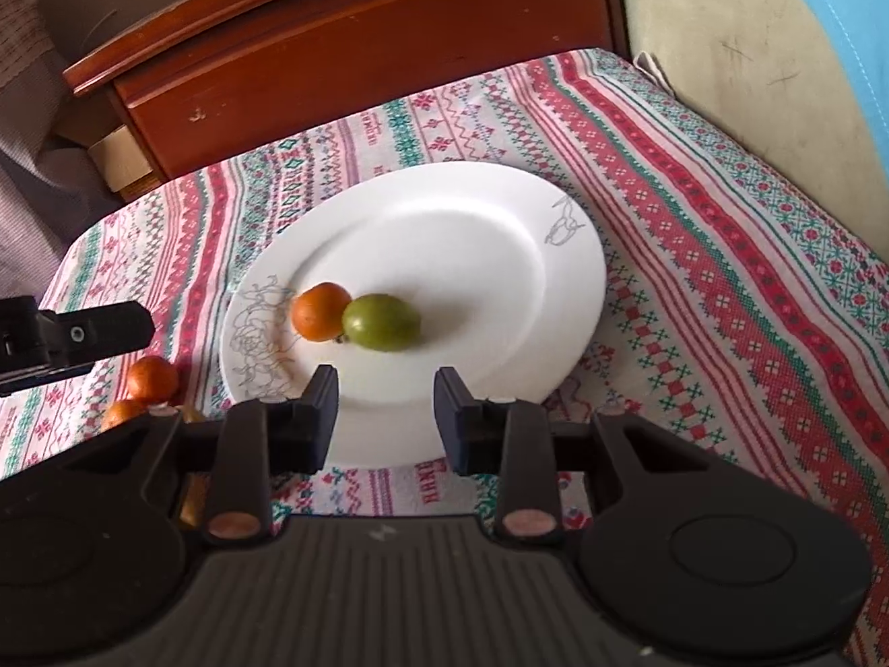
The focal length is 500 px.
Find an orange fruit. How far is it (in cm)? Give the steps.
Location: (322, 321)
Endpoints: (310, 341), (326, 281)
Size in the image = √((326 - 310)² + (341 - 281)²) = 62 px
Physical size ≈ 3.1 cm
Depth = focal length · physical size / size in the image = 500 · 3.1 / 62 = 25.0 cm
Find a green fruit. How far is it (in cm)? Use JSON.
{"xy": [382, 321], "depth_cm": 22.3}
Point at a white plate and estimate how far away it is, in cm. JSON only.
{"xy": [496, 238], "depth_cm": 26.8}
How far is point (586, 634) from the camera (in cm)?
3.7
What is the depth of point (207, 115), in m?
0.41
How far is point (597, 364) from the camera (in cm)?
19.8
